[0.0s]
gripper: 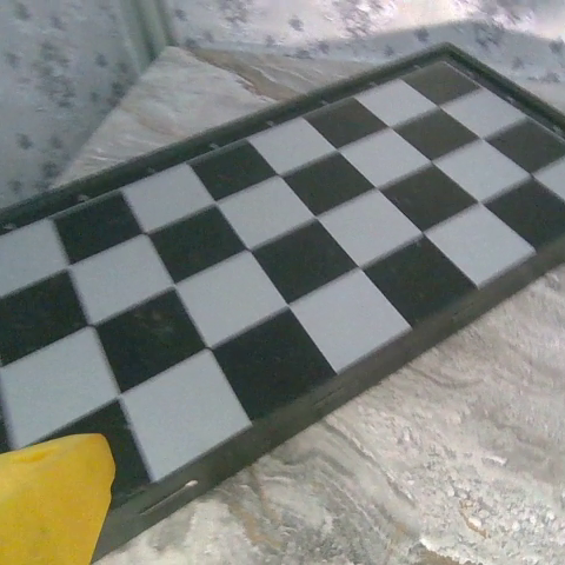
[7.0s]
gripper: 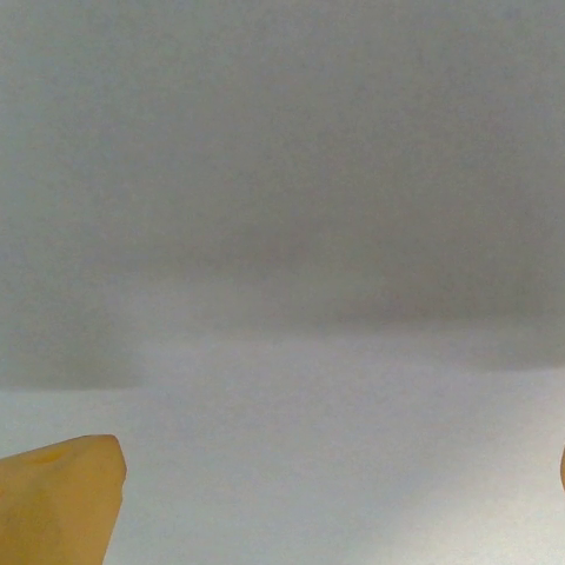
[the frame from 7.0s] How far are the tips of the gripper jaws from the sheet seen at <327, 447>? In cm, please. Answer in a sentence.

From the end effector fingertips to the sheet seen at <327, 447> it is 2.5 cm.

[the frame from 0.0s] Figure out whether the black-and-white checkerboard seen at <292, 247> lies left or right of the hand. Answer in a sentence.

The lateral correction needed for the black-and-white checkerboard seen at <292, 247> is to the left.

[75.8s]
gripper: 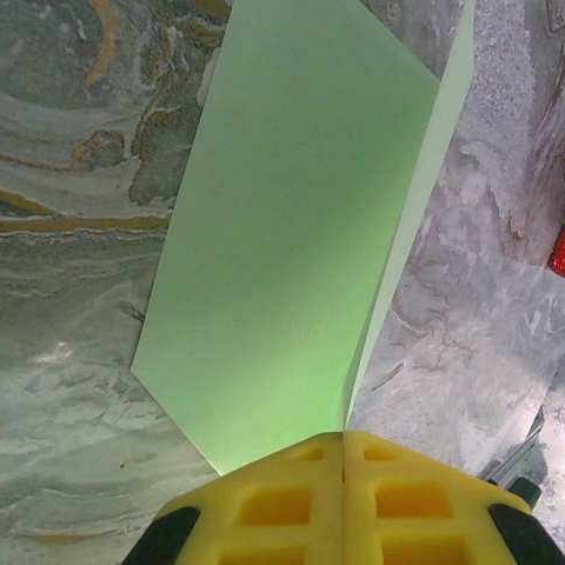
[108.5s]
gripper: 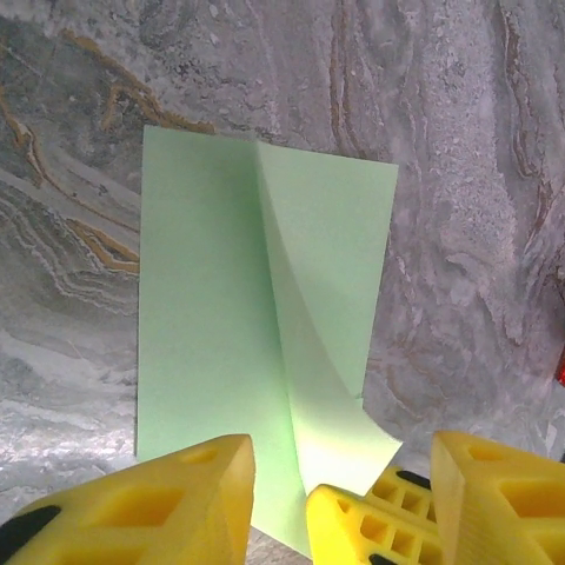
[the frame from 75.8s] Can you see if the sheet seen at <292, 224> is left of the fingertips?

Yes.

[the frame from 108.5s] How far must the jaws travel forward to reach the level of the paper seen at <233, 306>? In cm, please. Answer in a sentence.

In the gripper's forward direction, the gap from the tips to the paper seen at <233, 306> measures 6.6 cm.

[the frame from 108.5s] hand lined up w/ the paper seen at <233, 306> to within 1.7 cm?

No.

